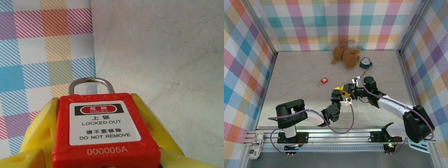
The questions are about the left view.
Prompt: If you measured from the camera, how much farther would the surface at x=142, y=55 be than the surface at x=129, y=158? Use a full sentence.
Response: With the surface at x=129, y=158 set to zero depth, the surface at x=142, y=55 sits at 31.6 centimetres.

Prompt: Work out how far the padlock seen at x=104, y=138 is from the surface at x=124, y=42. Use a full sentence.
Response: The vector from the padlock seen at x=104, y=138 to the surface at x=124, y=42 has a length of 39.1 centimetres.

Prompt: Order the surface at x=27, y=66 and the padlock seen at x=104, y=138 by distance to the camera: which is closest? Use a full sentence.
Response: Of the surface at x=27, y=66 and the padlock seen at x=104, y=138, nearest the camera position is the padlock seen at x=104, y=138.

Prompt: how far apart the surface at x=129, y=158 and the surface at x=191, y=122
Use a full sentence.
Response: A string stretched from the surface at x=129, y=158 to the surface at x=191, y=122 would measure 24.4 centimetres.

Prompt: Tell me whether the surface at x=191, y=122 is closer to the camera than the surface at x=3, y=80. Reply YES or NO.
Response: YES.

Prompt: Would you say the surface at x=124, y=42 sits under 26 centimetres away from the camera? Reply YES or NO.
Response: NO.

Prompt: distance from camera to the surface at x=49, y=62? Use a full sentence.
Response: Measured from the camera, the surface at x=49, y=62 is 67.7 centimetres away.

